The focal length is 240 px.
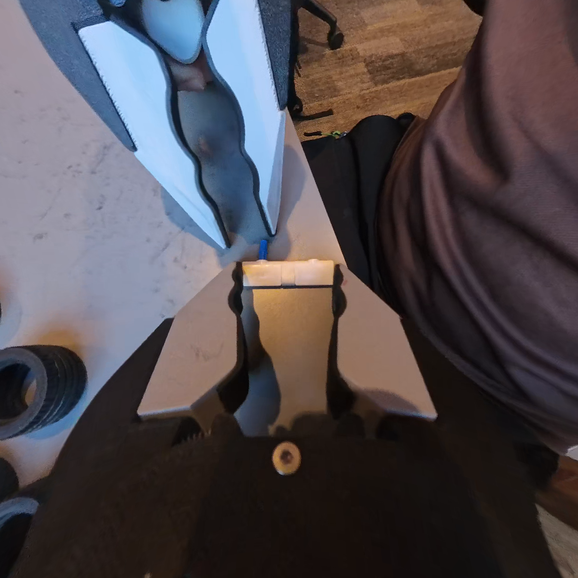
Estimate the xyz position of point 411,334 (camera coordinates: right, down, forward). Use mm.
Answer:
(43, 16, 85)

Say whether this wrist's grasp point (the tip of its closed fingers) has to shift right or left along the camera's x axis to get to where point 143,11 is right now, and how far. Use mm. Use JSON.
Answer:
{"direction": "left", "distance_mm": 61}

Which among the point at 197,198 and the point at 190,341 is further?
the point at 197,198

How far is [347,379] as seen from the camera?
0.229 feet

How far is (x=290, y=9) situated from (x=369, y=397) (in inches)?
5.84

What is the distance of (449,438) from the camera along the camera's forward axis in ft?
0.186

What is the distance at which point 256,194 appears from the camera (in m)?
0.135

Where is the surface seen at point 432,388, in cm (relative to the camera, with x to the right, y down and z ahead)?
(4.0, 2.8, 6.8)

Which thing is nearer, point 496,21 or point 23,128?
point 496,21

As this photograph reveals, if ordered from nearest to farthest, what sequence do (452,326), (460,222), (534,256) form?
1. (534,256)
2. (460,222)
3. (452,326)

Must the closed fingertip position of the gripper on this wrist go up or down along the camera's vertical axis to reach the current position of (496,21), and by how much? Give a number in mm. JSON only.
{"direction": "up", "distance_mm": 146}

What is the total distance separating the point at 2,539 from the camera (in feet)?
0.363

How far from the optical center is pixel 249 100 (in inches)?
4.37

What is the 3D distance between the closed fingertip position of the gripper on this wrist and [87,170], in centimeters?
15.8

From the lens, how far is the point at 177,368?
0.239 feet

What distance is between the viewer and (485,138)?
151 mm

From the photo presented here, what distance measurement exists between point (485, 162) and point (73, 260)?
26.8 centimetres

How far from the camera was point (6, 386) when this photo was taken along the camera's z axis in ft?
0.425

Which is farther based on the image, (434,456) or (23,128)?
(23,128)

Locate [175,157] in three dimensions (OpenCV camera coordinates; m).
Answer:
(-0.054, -0.063, 0.117)

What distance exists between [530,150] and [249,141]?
0.151 meters

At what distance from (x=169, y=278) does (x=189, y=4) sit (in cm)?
12.9

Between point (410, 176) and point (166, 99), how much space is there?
0.635 ft

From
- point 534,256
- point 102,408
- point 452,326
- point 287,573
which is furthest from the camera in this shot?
point 452,326

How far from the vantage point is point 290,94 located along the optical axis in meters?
0.954

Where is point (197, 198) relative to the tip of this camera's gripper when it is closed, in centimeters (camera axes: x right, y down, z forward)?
(-4.8, -3.2, -2.5)

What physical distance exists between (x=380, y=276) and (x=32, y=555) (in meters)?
0.267
